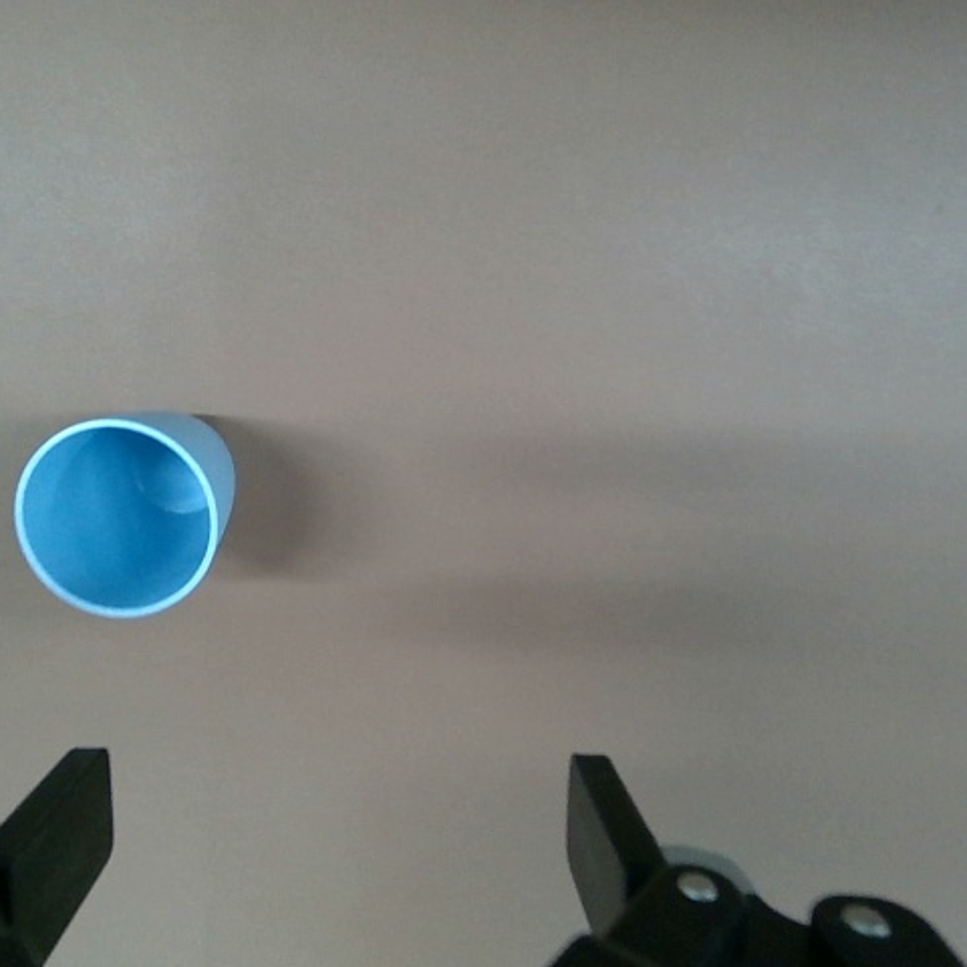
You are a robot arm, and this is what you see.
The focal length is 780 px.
> How far does the arm still need to advance before the fingertips are even with the light-blue cup?
Roughly 8.9 in.
> How far is the light-blue cup laterally from where the fingertips are?
4.9 in to the left.
> quick one: wrist camera frame, up or down for the fingers to point at the light-blue cup
Up.
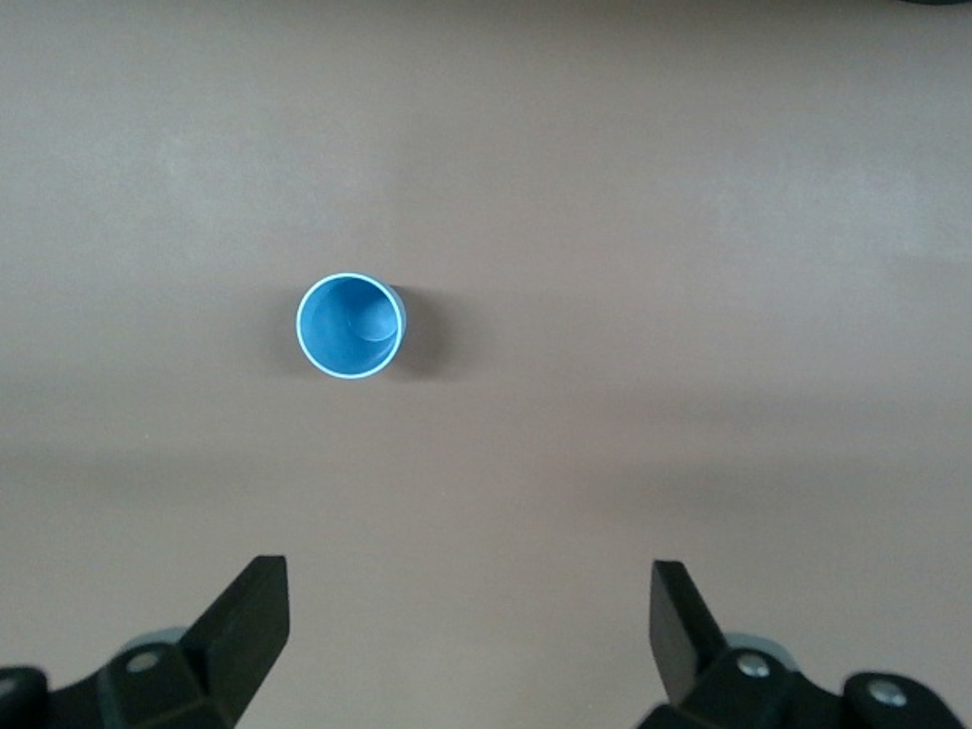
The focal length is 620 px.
> How far does the arm still need to advance before the fingertips are even with the light-blue cup?
Roughly 16.0 in.
> How far is the light-blue cup laterally from where the fingertips are?
5.4 in to the left.
> quick one: wrist camera frame, up or down for the fingers to point at the light-blue cup
Up.
